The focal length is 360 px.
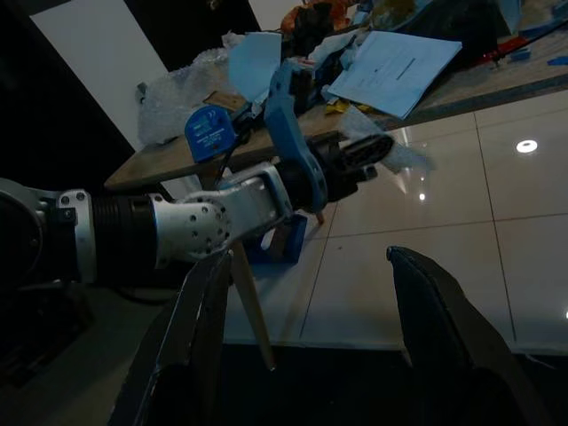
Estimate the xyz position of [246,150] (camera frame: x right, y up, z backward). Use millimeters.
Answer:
(-55, 83, -521)

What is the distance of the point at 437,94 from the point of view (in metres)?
0.394

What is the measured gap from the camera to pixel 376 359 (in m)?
0.903

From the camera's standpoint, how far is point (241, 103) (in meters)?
0.683

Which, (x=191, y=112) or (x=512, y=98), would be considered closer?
(x=512, y=98)

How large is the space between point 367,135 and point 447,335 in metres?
0.352

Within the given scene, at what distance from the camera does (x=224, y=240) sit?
0.288m

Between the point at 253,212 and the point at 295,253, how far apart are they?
1.019 metres

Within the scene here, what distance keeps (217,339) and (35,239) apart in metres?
0.178

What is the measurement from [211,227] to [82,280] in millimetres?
93

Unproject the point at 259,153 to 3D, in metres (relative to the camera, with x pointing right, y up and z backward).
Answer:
(-0.035, 0.077, -0.509)

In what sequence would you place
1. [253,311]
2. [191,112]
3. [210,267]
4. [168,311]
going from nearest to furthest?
[168,311], [210,267], [191,112], [253,311]

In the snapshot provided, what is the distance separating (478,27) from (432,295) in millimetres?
414

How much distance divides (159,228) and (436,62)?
340 millimetres

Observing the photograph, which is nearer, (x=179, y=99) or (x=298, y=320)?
(x=179, y=99)

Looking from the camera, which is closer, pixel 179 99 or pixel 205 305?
pixel 205 305

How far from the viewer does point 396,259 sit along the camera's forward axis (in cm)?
11.0

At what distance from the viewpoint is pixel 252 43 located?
574mm

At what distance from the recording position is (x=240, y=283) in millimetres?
884

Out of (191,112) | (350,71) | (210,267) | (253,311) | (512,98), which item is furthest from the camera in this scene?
(253,311)

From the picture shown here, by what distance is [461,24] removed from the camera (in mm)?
401

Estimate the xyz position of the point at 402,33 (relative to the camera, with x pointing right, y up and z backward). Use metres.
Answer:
(0.154, 0.226, -0.465)

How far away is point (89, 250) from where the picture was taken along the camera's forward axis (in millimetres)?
228
